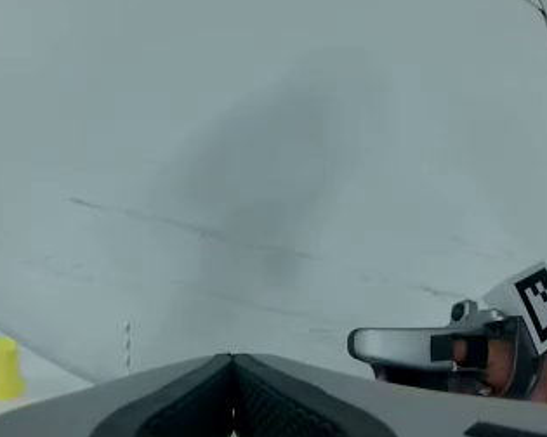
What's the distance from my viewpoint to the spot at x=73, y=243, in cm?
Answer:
Approximately 44.2 cm.
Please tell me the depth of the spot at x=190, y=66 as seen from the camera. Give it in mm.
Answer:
Roughly 501 mm.
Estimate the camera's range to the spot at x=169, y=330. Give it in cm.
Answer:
Roughly 43.9 cm from the viewpoint.
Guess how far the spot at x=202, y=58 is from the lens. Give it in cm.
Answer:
The spot at x=202, y=58 sits about 50.5 cm away.
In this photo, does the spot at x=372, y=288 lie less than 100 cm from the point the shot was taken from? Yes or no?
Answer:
Yes.
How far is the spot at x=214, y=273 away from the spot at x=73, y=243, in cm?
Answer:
The distance is about 30.7 cm.
